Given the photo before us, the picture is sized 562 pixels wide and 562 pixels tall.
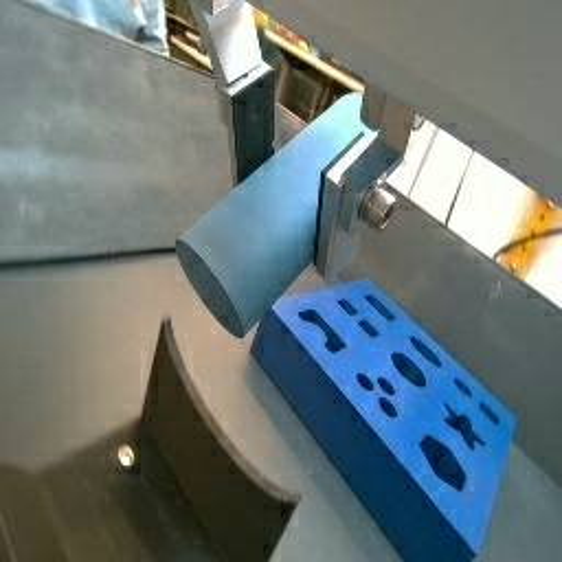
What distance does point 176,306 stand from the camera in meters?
0.369

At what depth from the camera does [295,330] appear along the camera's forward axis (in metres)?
0.335

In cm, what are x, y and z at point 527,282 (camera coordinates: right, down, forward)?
(38.2, 0.1, 51.1)

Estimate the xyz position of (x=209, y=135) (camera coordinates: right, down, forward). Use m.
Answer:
(-0.098, -0.166, 0.518)

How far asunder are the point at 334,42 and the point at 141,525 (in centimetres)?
21.6

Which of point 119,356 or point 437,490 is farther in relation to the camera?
point 119,356

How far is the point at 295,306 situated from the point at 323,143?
23.9 cm

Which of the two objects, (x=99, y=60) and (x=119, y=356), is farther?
(x=99, y=60)

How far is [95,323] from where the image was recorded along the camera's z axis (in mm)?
303

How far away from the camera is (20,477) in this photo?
0.604 feet

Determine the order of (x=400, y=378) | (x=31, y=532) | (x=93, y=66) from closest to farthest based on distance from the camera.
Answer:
(x=31, y=532)
(x=400, y=378)
(x=93, y=66)

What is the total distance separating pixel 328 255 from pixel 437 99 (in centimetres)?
6.5

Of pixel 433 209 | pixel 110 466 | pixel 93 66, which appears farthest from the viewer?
pixel 433 209

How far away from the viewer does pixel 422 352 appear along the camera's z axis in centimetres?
44.4

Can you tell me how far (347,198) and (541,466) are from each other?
20.45 inches

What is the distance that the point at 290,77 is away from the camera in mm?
2289

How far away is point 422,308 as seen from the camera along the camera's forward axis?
1.761ft

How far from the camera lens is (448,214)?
0.579 m

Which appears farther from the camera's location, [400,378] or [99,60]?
[99,60]

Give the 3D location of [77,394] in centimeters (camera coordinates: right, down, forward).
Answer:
(-14.4, 6.2, 24.9)

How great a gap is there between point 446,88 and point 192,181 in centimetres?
44.8

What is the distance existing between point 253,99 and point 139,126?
348 mm

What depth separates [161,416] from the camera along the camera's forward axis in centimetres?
23.3
